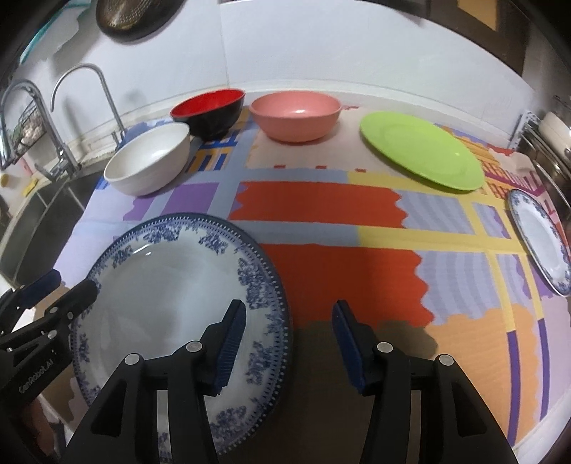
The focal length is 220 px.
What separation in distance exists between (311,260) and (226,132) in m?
0.263

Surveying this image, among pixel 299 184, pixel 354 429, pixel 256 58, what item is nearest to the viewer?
pixel 354 429

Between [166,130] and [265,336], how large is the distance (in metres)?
0.297

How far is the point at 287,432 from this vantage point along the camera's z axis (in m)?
0.103

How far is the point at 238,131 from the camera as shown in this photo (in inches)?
12.24

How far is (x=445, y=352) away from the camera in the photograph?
0.405 feet

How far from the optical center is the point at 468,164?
0.246 meters

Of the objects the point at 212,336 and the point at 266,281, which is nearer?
the point at 212,336

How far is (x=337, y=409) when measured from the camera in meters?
0.111

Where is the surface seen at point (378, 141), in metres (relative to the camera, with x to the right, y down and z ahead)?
(0.122, -0.143, 0.260)

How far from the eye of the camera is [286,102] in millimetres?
291

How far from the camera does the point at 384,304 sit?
5.95 inches

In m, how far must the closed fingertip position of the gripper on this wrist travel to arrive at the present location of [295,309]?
0.025

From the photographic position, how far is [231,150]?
27.6 cm

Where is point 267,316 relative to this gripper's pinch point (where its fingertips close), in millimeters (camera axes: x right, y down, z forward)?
(-15, 10, 10)

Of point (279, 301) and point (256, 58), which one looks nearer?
point (279, 301)

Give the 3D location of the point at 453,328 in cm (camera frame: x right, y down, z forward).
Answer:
(13.5, 6.8, 13.3)

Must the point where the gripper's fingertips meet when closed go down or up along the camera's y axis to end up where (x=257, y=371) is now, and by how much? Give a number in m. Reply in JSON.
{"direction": "down", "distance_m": 0.041}

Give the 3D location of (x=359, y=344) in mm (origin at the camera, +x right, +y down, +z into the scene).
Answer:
(28, 40, 79)

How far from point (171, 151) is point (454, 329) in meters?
0.316

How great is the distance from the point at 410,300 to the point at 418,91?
1.358 ft

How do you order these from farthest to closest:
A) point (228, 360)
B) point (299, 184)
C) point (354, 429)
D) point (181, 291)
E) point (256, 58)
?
1. point (256, 58)
2. point (299, 184)
3. point (181, 291)
4. point (354, 429)
5. point (228, 360)

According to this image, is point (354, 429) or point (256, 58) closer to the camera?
point (354, 429)

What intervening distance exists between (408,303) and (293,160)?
20.3 centimetres

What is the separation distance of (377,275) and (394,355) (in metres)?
0.103

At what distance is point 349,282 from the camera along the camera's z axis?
16.3cm

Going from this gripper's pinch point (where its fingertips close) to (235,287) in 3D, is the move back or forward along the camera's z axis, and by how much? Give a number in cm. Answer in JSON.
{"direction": "forward", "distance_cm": 2.5}
